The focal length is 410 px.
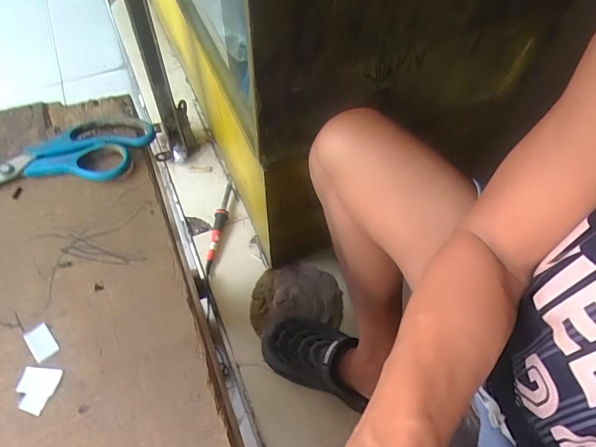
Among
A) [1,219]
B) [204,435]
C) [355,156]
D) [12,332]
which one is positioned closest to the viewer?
[204,435]

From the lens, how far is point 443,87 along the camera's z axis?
0.598m

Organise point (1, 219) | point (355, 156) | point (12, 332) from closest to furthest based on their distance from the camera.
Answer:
point (12, 332) → point (1, 219) → point (355, 156)

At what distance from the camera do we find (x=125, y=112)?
1.461 ft

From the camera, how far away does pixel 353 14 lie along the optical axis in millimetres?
447

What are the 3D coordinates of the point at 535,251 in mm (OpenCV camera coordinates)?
(181, 21, 313)

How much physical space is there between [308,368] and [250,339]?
0.514 ft

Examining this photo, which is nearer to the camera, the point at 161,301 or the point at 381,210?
the point at 161,301

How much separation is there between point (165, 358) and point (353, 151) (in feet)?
0.906

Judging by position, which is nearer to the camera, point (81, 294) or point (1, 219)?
point (81, 294)

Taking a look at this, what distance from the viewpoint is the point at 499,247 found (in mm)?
326

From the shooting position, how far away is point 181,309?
0.308m

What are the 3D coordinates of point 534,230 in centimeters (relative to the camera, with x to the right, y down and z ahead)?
(17.5, 0.5, 30.3)

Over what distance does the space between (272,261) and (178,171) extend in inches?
14.69

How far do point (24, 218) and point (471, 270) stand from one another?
1.213ft

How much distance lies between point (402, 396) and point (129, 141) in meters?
0.324

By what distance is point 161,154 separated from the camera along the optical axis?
103.6cm

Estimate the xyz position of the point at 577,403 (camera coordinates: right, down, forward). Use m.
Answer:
(0.187, 0.120, 0.274)

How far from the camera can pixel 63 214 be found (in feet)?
1.160

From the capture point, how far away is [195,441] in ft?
0.854

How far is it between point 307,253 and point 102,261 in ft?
1.895

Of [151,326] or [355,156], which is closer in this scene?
[151,326]

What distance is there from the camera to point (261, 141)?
0.543 metres
